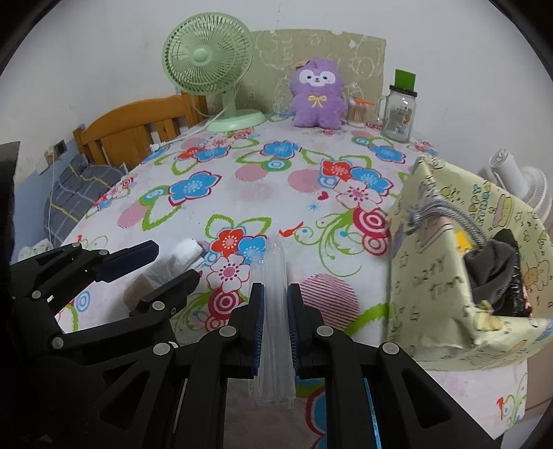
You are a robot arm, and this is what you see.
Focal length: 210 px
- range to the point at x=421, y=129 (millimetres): 484
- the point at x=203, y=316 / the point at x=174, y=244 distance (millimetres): 99
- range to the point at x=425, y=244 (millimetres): 109
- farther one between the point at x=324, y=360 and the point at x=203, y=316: point at x=203, y=316
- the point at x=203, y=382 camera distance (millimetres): 50
